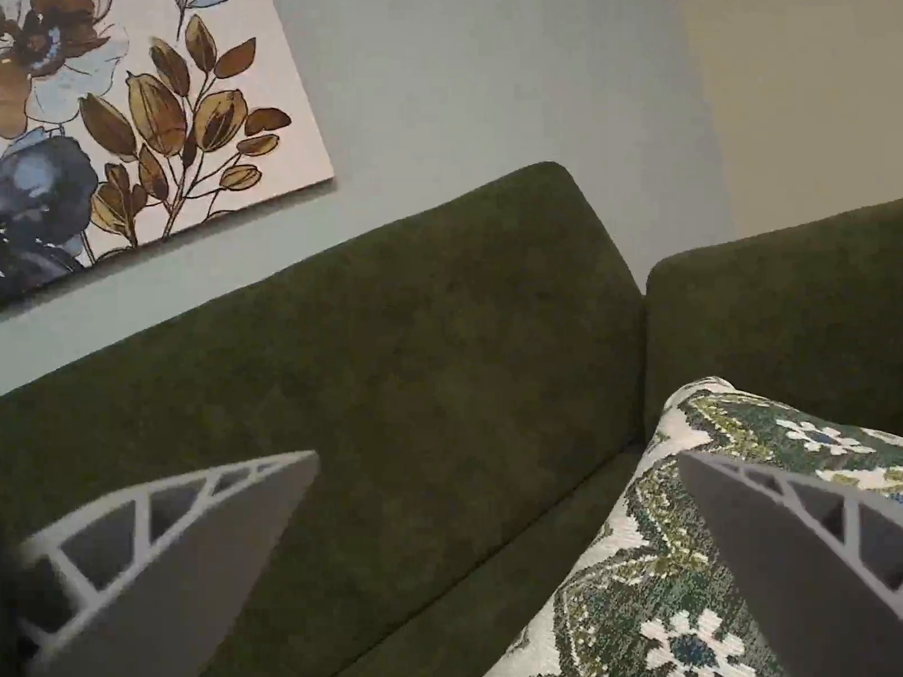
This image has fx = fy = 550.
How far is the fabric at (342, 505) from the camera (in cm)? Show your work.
Physical span ≈ 43.6 cm
Edges: (213, 300), (412, 616)
Apparent span = √((412 - 213)² + (616 - 300)²) = 373 px
Distance = focal length · physical span / apparent span = 550 · 43.6 / 373 = 64.3 cm
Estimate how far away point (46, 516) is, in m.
0.482
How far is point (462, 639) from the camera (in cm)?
54.8
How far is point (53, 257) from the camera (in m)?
0.760
